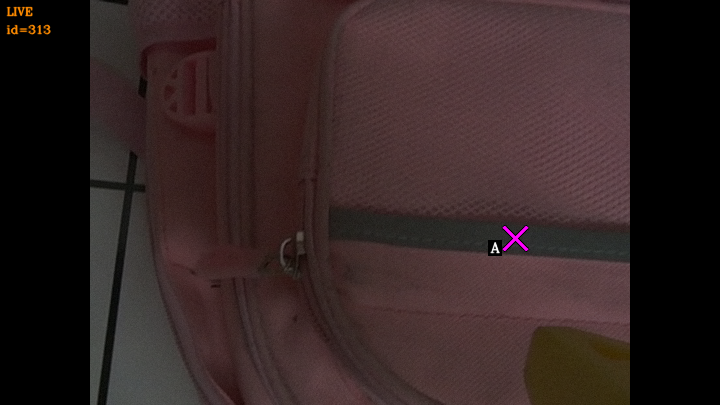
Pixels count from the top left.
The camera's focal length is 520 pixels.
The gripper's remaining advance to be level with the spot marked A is 5.8 centimetres.
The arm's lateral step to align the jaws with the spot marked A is 6.5 centimetres to the right.
